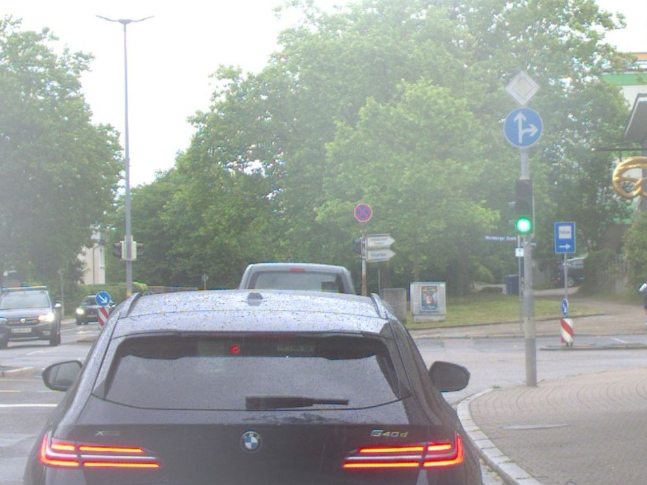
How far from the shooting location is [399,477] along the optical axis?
8.63 meters

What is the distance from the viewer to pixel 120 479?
340 inches

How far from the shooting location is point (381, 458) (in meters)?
8.66

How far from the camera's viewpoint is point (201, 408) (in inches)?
342

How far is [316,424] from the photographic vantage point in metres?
8.66

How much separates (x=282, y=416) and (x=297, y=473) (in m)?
0.22

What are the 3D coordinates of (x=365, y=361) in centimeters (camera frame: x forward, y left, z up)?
(870, -16, -44)

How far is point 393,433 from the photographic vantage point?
8.61 metres

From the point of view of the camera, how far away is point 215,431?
8.63 metres

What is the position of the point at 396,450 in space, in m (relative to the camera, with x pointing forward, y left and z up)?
(8.69, -0.27, -0.77)

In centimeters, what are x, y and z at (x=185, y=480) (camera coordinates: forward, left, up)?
(864, 51, -88)

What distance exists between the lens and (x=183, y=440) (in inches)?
340

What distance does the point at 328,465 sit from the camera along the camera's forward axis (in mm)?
8626
